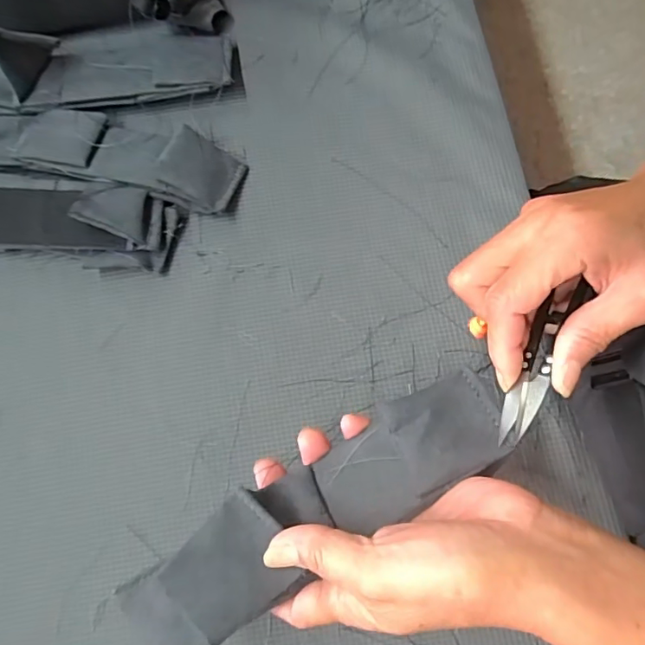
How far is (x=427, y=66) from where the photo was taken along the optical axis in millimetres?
398

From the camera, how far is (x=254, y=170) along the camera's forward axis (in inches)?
15.23

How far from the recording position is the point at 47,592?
318 mm

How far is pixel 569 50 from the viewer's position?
133.8 cm

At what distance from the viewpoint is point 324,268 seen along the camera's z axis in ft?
1.188

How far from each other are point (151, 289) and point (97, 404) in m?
0.081

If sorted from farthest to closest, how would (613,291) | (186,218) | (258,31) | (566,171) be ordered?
1. (566,171)
2. (258,31)
3. (186,218)
4. (613,291)

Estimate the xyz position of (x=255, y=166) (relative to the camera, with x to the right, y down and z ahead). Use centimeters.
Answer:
(-4.6, -10.9, 38.7)

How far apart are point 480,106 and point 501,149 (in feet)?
0.129

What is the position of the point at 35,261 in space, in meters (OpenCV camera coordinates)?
(-0.191, -0.040, 0.378)

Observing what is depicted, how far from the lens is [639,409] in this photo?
265 millimetres

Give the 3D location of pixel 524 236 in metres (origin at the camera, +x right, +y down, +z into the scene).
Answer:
(0.084, -0.036, 0.215)

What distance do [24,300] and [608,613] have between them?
377 millimetres

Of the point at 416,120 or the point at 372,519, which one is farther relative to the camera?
the point at 416,120

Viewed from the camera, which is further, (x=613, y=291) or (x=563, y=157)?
(x=563, y=157)

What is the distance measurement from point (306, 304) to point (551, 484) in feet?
0.635

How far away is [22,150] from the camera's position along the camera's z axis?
0.389 m

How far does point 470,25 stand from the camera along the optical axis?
401mm

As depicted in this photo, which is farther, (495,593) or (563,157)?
(563,157)

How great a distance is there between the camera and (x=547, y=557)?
0.177 m

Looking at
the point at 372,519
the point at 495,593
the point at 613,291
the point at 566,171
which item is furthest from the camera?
the point at 566,171

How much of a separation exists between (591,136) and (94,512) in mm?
1351

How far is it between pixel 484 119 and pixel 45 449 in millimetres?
365
